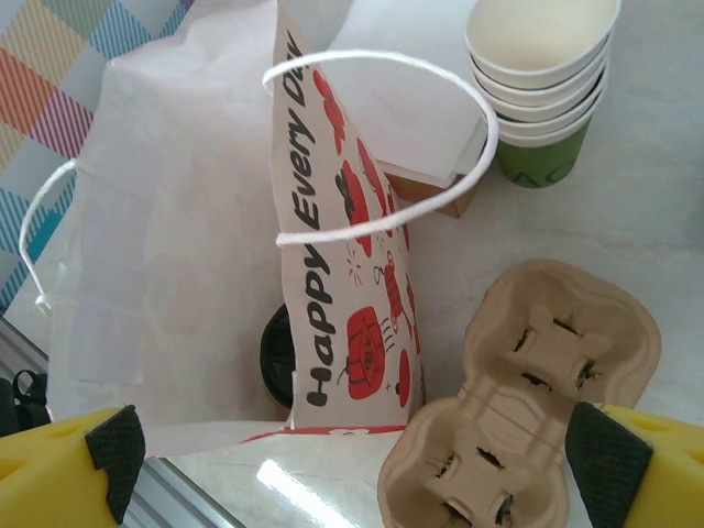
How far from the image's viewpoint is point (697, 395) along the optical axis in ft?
1.011

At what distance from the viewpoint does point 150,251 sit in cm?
26.6

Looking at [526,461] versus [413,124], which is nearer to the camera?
[526,461]

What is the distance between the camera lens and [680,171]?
36.1 cm

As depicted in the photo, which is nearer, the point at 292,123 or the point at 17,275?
the point at 292,123

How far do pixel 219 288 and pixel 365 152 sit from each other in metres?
0.147

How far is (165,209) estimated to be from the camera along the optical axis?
0.284 m

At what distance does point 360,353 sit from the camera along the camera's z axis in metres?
0.203

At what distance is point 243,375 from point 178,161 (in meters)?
0.160

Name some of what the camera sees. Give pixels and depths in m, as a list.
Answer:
- takeout coffee cup [277,349]: 0.301 m
- red-and-white paper bag [176,220]: 0.293 m

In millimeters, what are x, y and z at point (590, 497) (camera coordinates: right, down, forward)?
(48, 46, 85)

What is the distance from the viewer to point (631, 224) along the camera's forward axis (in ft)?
1.184

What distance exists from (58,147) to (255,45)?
609 millimetres

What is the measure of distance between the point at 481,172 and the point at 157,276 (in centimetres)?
21.0

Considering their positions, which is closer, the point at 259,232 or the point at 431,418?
the point at 431,418

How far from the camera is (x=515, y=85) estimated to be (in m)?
0.264

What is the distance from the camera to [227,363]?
0.306 meters

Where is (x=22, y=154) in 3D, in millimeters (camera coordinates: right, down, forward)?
(-493, -169, 651)
